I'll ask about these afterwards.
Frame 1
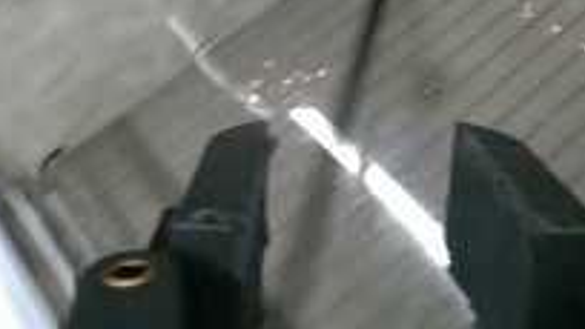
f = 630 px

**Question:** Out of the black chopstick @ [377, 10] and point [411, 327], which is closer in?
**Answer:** That would be point [411, 327].

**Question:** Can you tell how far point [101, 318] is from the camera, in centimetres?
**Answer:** It's 6.3 centimetres away.

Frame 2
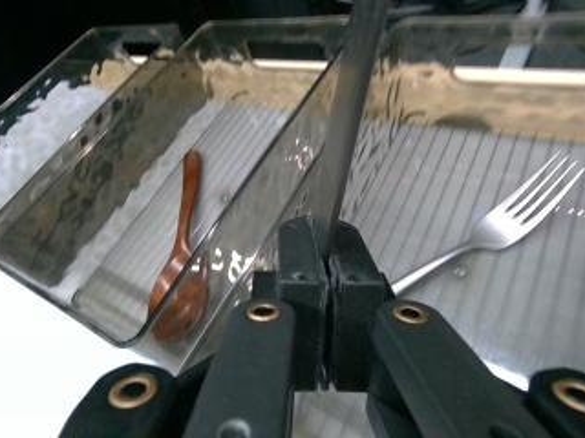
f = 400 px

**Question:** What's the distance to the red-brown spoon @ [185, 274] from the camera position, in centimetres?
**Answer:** It's about 18.9 centimetres away.

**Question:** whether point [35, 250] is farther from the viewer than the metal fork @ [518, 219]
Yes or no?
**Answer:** Yes

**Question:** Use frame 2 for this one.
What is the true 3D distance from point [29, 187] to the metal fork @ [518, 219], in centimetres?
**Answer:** I get 32.9 centimetres.

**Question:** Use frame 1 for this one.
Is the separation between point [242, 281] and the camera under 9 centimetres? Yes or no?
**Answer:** Yes

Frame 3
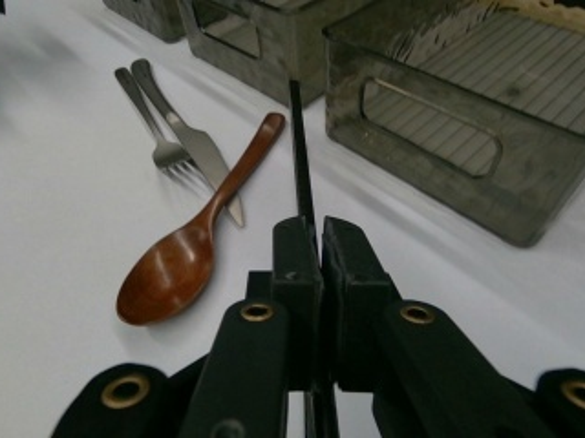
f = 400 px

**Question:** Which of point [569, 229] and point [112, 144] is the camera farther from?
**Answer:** I'd go with point [112, 144].

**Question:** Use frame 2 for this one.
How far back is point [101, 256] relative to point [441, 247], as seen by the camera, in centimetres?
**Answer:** Point [101, 256] is 8.1 centimetres farther back.

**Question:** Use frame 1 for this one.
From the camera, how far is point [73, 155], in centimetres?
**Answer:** Point [73, 155] sits about 23.3 centimetres away.

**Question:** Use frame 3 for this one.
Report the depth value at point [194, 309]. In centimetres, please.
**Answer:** The camera is 20.7 centimetres from point [194, 309].

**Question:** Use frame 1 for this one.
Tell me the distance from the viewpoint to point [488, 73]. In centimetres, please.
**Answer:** 22.4 centimetres.

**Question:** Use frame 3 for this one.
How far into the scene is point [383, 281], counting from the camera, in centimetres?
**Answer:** It's about 7.3 centimetres away.

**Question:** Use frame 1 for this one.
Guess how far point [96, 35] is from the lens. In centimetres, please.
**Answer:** The depth is 20.9 centimetres.

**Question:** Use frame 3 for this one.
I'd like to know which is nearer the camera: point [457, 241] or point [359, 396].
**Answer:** The nearer one is point [359, 396].

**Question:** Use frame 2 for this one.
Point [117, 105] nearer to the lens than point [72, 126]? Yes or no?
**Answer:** Yes

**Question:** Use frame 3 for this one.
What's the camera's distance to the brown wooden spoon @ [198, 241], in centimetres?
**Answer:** 22.1 centimetres, roughly.

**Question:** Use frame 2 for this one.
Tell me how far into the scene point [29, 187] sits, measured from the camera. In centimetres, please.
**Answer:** About 28.2 centimetres from the camera.

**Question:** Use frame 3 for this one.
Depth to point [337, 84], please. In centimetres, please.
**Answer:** Looks like 24.6 centimetres.

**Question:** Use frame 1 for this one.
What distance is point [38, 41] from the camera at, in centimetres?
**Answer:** Around 19.6 centimetres.

